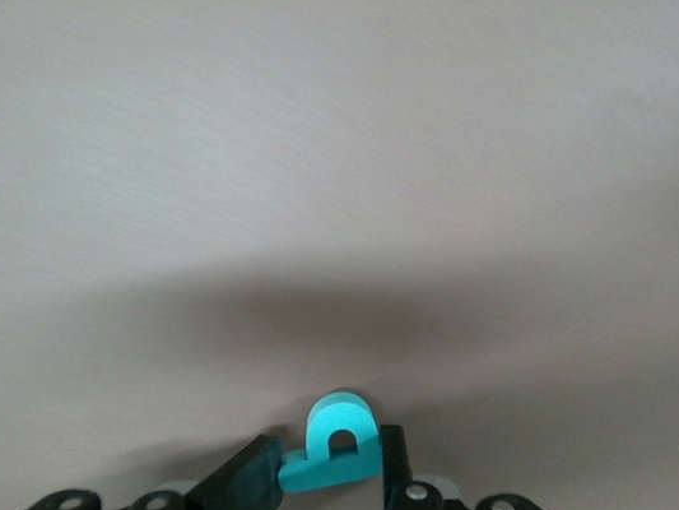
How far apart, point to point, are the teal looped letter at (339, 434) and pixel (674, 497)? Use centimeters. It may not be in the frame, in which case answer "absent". 13.6 centimeters
